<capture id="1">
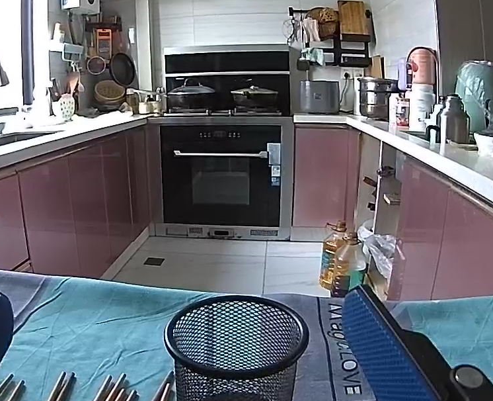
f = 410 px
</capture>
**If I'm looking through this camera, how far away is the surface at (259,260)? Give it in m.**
I'd estimate 2.34 m.

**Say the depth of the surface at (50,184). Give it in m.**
About 1.36 m.

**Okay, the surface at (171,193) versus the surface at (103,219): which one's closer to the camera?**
That's the surface at (103,219).

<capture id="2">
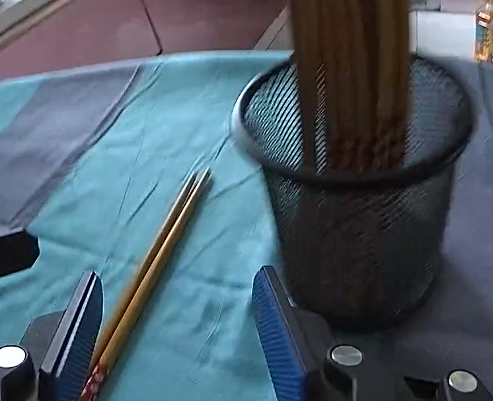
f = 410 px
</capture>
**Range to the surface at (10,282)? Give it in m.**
0.24 m from the camera.

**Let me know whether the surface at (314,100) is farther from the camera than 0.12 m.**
yes

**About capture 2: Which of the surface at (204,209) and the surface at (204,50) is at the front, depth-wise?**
Closer: the surface at (204,209)

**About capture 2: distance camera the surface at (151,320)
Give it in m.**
0.20 m or so.

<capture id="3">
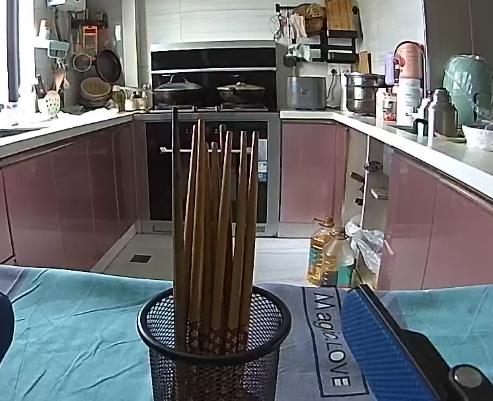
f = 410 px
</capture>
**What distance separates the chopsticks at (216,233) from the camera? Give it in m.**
Approximately 0.27 m.

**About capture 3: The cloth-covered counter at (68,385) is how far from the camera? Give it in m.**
It's about 0.28 m away.

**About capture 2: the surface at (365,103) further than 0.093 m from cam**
yes

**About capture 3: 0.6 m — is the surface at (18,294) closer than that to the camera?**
yes

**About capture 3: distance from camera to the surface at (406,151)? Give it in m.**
Roughly 1.15 m.

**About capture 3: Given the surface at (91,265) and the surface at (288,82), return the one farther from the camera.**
The surface at (288,82) is further.

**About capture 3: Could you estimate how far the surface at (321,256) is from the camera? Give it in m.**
It's roughly 1.89 m from the lens.

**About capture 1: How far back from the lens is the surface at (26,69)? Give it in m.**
About 2.15 m.

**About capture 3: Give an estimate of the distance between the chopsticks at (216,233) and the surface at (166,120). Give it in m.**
Straight line: 2.26 m.

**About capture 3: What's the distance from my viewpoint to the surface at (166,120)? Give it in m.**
Roughly 2.42 m.

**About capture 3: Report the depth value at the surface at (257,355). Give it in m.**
The camera is 0.20 m from the surface at (257,355).

